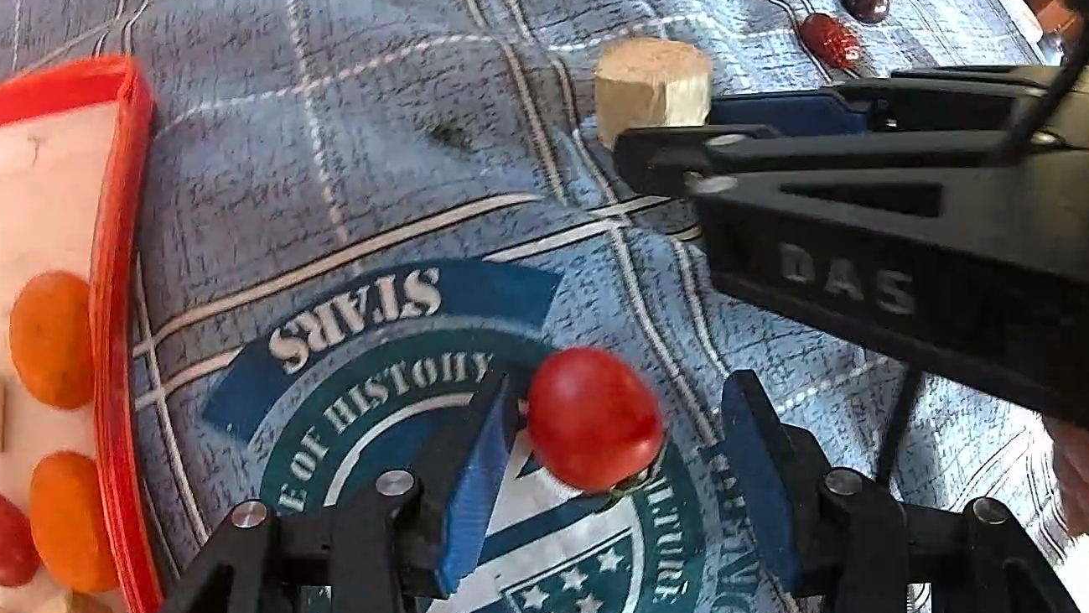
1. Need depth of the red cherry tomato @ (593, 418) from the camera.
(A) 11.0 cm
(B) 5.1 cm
A
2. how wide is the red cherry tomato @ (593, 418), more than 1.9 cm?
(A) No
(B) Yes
B
